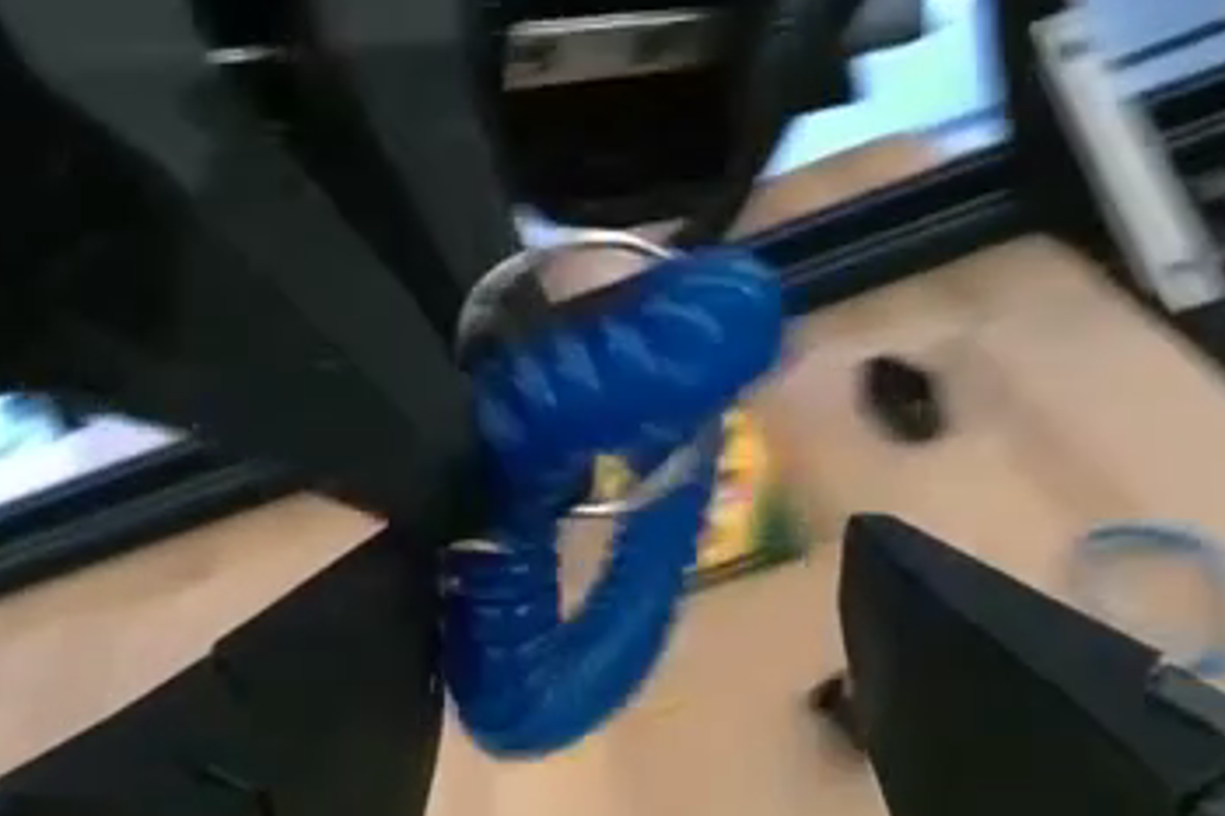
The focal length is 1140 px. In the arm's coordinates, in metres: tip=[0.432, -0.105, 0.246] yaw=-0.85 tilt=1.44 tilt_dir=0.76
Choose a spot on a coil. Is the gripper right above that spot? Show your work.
Coil: at (593, 485)
Going straight down, the gripper lands at: (643, 566)
Offset right in the image ≈ 0.000 m
Offset up in the image ≈ -0.011 m, ignoring height (the point only appears above the landing spot because of the viewpoint)
Image right, in the arm's axes = (cos(yaw), sin(yaw)) = (cos(-0.85), sin(-0.85)) = (0.660, -0.751)
Image up, in the arm's axes = (-sin(yaw), cos(yaw)) = (0.751, 0.660)
Move = offset right × image right + offset up × image up = 0.000 × (0.660, -0.751) + (-0.011) × (0.751, 0.660) = (-0.008, -0.007) m
New position = tip + move = (0.432, -0.105) + (-0.008, -0.007) = (0.424, -0.112) m
Length of the move = √((-0.008)² + (-0.007)²) = 0.011 m
Lined up (within 0.02 m)? 0.011 < 0.02, so yes
